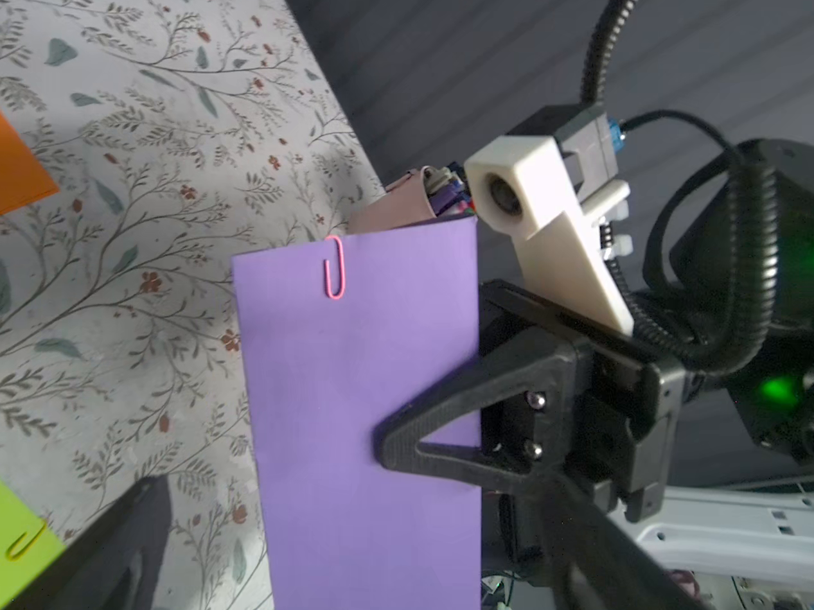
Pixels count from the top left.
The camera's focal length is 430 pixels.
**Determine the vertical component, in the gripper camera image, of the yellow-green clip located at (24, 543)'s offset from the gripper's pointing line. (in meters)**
0.130 down

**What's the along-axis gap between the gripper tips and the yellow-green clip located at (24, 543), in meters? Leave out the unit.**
0.068

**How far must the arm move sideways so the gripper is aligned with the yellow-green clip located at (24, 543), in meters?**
0.161 left

